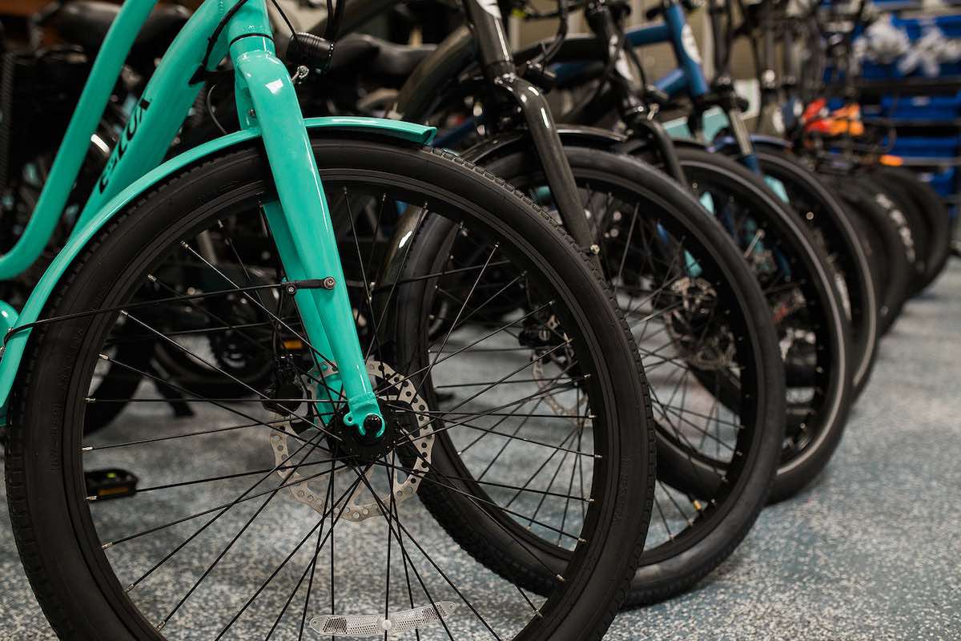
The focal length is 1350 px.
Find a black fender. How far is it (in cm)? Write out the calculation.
Pixel: (523, 141)
Edges: (461, 155), (626, 138)
Size in the image = √((626 − 461)² + (155 − 138)²) = 166 px
Actual size ≈ 23.7 cm
Depth = focal length × actual size ÷ size in the image = 1350 × 23.7 ÷ 166 = 192.7 cm
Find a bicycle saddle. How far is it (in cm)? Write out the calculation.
Pixel: (378, 56)
Edges: (333, 54), (432, 51)
Size in the image = √((432 − 333)² + (54 − 51)²) = 99 px
Actual size ≈ 19.2 cm
Depth = focal length × actual size ÷ size in the image = 1350 × 19.2 ÷ 99 = 261.8 cm
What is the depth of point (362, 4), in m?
2.275
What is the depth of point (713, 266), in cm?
200.7
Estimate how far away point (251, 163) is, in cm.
158.8
